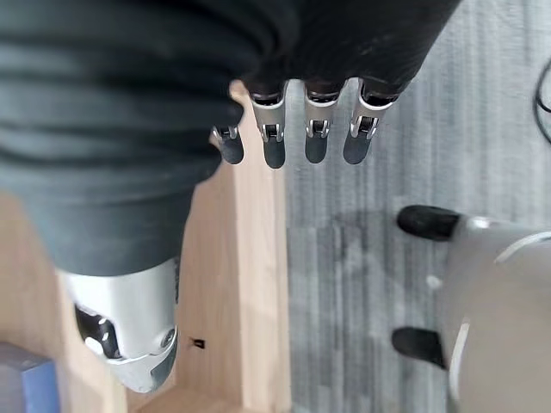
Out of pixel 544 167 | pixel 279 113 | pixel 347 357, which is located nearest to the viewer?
pixel 279 113

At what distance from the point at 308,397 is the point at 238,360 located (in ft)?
0.669

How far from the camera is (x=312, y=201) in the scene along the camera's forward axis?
0.686m

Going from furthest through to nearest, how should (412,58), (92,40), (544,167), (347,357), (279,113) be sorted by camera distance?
(347,357) > (544,167) > (279,113) > (412,58) > (92,40)

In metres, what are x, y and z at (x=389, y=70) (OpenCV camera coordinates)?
(0.036, -0.042, 0.077)

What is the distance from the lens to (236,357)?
2.382 ft

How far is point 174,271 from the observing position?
0.062m

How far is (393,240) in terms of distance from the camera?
1.958ft

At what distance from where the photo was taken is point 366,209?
62.3 centimetres

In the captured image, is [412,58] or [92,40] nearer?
[92,40]

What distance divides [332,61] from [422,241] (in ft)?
1.967

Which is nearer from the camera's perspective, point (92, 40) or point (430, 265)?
point (92, 40)

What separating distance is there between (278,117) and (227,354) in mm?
733

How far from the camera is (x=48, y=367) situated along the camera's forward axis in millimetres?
341

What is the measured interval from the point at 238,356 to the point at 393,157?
626 millimetres

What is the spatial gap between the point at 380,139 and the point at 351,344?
479 millimetres

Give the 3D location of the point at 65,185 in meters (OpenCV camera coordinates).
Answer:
(-0.029, -0.005, 0.040)

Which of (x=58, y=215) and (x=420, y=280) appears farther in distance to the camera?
(x=420, y=280)

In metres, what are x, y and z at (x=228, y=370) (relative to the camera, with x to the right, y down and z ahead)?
(-0.093, 0.409, 0.736)

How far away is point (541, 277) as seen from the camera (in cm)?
16.8

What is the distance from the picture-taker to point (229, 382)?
73.6 cm

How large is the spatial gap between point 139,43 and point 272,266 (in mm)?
652

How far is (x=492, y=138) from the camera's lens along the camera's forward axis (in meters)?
0.512
